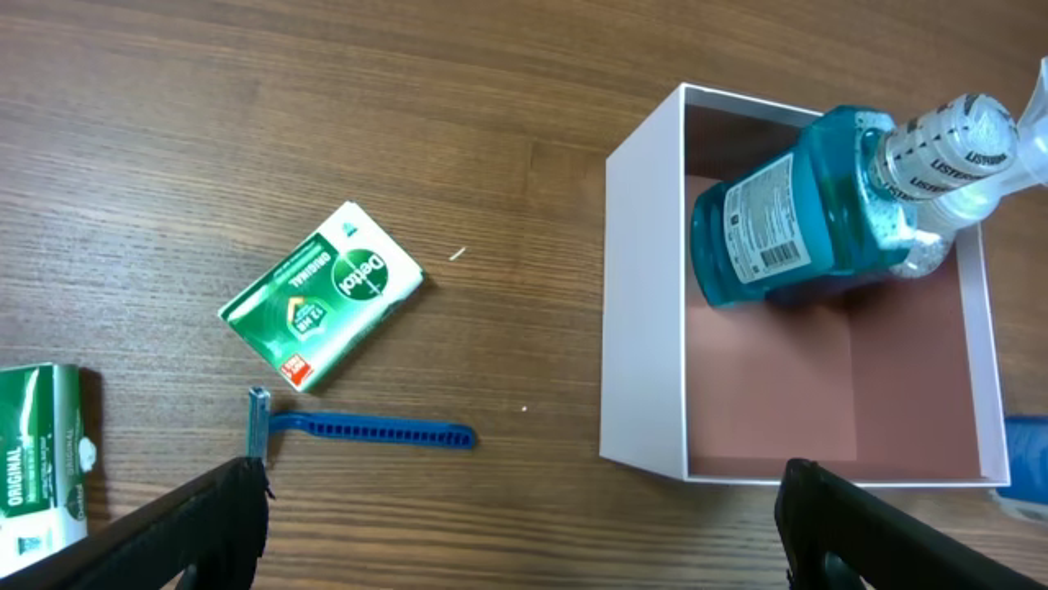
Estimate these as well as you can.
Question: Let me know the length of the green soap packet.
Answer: 3.4 in

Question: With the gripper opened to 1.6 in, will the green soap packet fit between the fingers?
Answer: no

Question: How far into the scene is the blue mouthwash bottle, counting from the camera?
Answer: 10.0 in

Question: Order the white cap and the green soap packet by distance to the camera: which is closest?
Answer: the white cap

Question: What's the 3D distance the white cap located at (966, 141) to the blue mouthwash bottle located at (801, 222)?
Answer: 3.0 in

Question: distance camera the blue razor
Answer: 11.0 in

